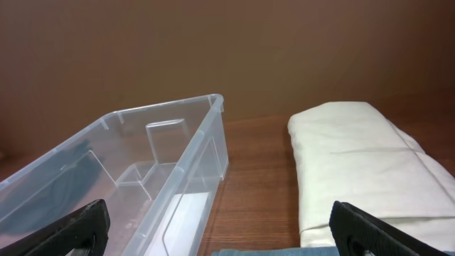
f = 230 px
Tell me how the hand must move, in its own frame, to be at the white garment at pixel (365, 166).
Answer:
0.187 metres right / 0.104 metres down / 0.187 metres forward
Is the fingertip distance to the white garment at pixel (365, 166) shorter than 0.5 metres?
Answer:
yep
